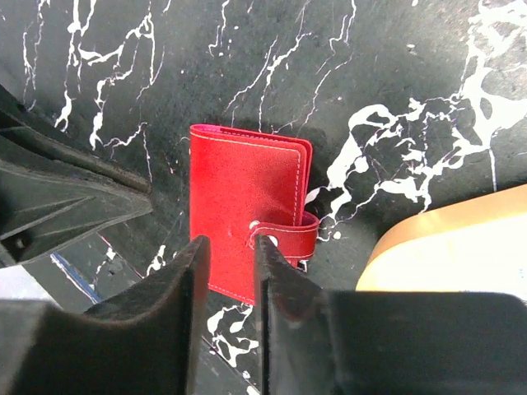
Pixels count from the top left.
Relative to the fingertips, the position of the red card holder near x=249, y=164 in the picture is higher.
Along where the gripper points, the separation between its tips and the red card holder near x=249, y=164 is 0.057 m.
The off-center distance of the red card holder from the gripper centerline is 0.009 m right.
